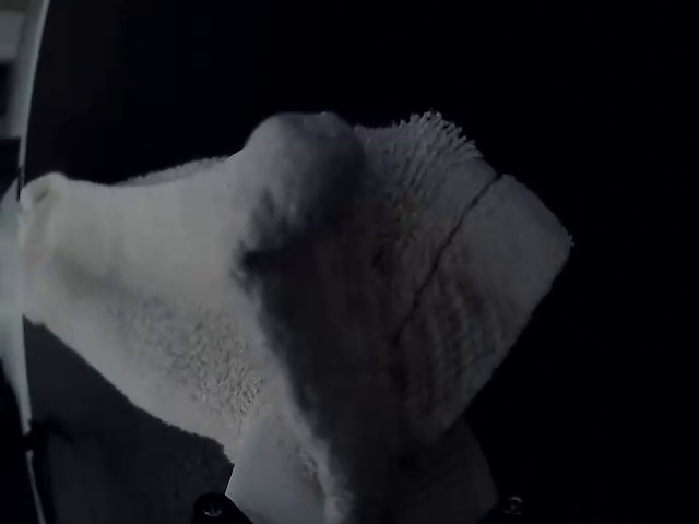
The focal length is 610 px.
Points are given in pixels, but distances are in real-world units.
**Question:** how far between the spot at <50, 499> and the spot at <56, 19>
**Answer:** Around 53.7 cm, point to point.

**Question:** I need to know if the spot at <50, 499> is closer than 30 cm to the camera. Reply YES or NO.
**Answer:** NO

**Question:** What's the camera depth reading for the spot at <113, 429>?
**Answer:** Around 34.0 cm.

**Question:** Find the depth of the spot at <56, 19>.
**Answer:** That's 52.6 cm.

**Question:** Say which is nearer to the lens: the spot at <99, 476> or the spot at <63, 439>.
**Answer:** The spot at <99, 476>, it seems.

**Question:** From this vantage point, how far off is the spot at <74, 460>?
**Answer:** It's about 42.8 cm away.

